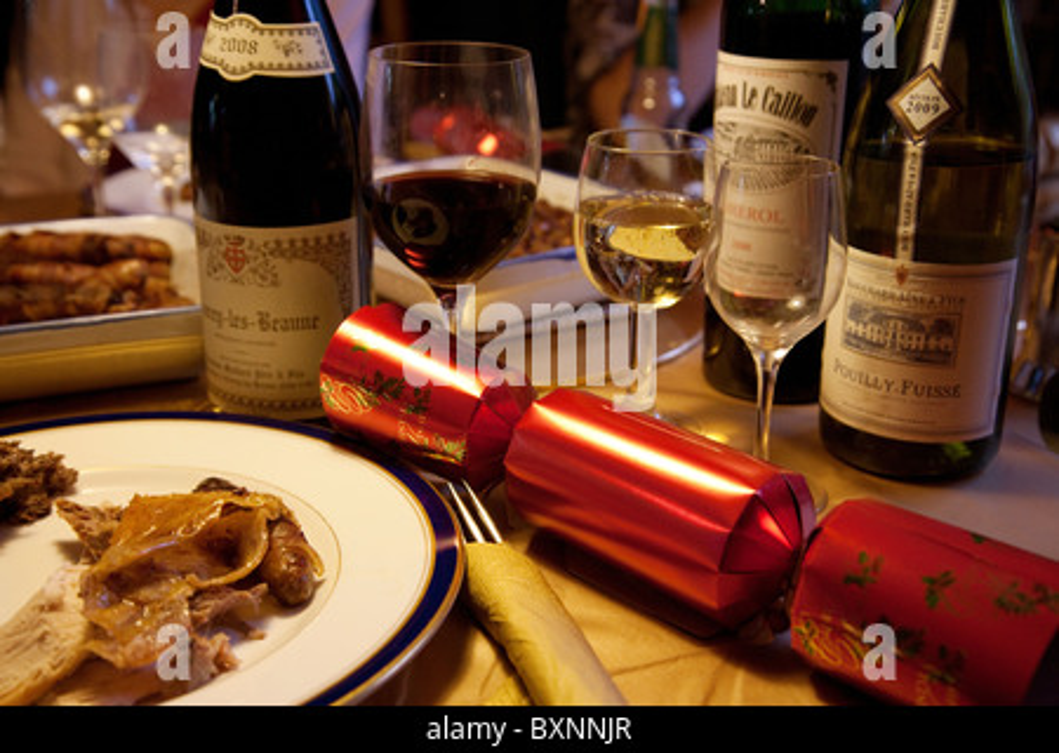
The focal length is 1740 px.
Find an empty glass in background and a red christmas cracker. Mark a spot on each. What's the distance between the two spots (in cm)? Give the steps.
Empty glass in background: pixel (775, 260), depth ≈ 74.2 cm
Red christmas cracker: pixel (660, 502), depth ≈ 67.6 cm
Difference across the image ≈ 11.3 cm
Depth difference = 74.2 − 67.6 = 6.6 cm
Straight-line distance = √(difference across the image² + depth difference²) = √(11.3² + 6.6²) = 13.1 cm
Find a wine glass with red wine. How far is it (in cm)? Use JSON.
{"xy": [450, 158], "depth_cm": 80.1}
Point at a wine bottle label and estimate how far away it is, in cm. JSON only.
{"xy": [271, 311], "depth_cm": 83.5}
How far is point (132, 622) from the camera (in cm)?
63.8
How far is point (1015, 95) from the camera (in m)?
0.81
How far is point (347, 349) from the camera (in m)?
0.79
